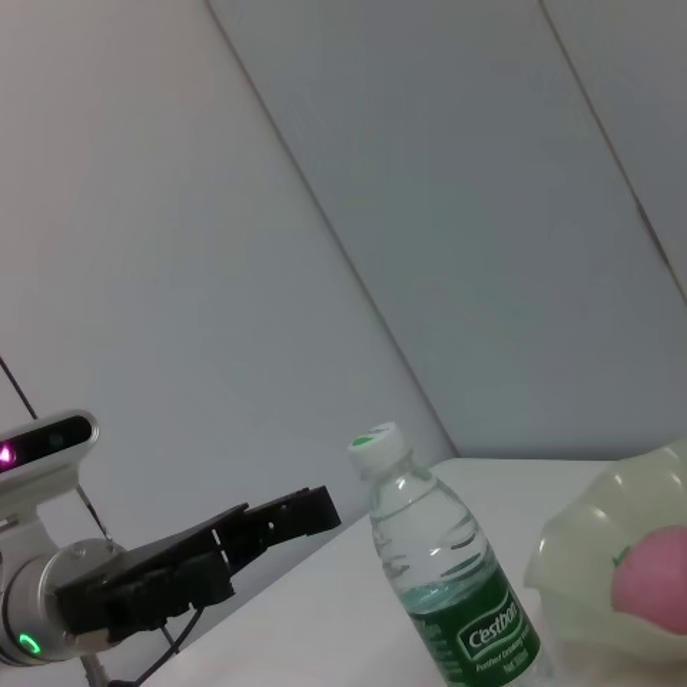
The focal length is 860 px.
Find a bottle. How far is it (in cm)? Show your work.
Position in the image: (445, 584)
Edge pixels: (393, 588), (487, 539)
Size in the image = sqrt((487 - 393)^2 + (588 - 539)^2) = 106 px
Real size ≈ 5.8 cm
Distance = focal length * real size / size in the image = 860 * 5.8 / 106 = 47.1 cm
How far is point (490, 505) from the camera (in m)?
0.794
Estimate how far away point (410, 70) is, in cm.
72.6
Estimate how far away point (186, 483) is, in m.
0.889
